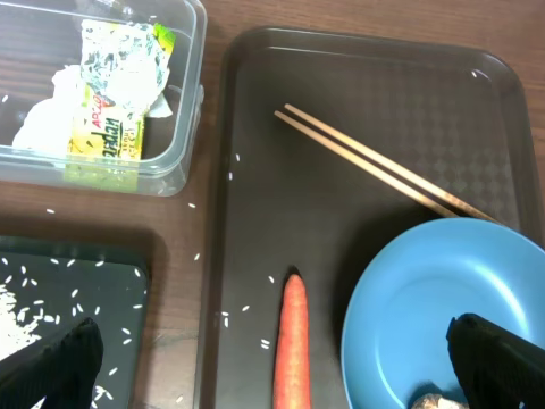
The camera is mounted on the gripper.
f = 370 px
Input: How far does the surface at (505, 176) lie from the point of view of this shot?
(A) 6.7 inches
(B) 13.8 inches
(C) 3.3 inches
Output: B
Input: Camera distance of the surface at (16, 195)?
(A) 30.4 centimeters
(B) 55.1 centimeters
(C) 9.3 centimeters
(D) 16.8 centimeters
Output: A
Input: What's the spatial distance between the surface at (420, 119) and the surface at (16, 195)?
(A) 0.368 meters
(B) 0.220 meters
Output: A
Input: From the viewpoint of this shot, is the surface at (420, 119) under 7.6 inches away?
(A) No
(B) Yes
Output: A
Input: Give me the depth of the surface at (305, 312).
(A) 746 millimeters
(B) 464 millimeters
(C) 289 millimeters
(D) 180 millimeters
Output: C
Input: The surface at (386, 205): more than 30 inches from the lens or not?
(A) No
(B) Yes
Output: A
